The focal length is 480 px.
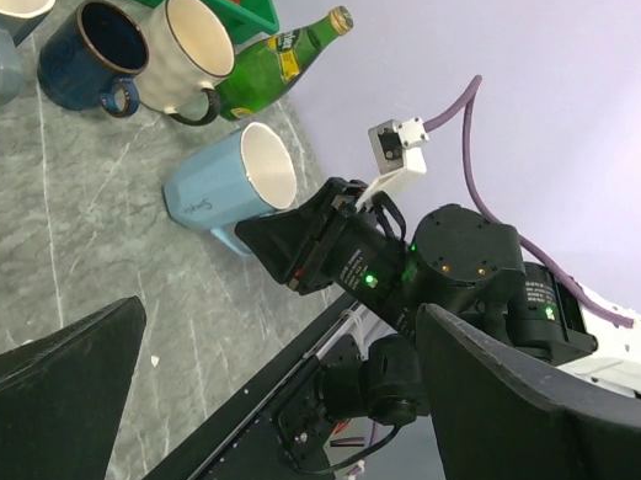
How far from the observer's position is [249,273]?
54.1 centimetres

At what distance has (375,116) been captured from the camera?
0.745m

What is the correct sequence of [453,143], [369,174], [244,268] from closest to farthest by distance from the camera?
[244,268] < [453,143] < [369,174]

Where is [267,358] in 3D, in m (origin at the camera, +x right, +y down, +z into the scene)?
(-0.058, 0.130, 0.522)

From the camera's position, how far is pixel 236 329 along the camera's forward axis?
1.629ft

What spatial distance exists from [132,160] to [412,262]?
0.955 feet

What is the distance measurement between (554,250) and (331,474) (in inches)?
16.97

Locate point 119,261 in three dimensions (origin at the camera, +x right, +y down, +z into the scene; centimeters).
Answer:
(-17.3, 1.9, 40.7)

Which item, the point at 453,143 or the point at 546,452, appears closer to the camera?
the point at 546,452

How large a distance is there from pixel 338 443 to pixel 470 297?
336 mm

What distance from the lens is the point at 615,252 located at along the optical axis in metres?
0.660

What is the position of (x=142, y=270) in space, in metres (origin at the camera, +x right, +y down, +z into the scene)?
(-0.160, 0.027, 0.423)

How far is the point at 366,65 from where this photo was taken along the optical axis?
2.396 feet

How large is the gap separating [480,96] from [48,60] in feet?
1.742

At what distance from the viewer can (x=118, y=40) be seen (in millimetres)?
402

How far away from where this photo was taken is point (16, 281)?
0.331m

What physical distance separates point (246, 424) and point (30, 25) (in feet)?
1.236

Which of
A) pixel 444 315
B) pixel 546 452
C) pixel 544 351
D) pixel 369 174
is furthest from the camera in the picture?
pixel 369 174

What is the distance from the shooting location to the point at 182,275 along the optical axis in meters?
0.460

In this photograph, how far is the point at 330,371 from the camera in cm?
56.3

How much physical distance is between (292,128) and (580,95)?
0.384 metres

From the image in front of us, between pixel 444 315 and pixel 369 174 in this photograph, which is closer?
pixel 444 315

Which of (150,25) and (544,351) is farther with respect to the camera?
(150,25)
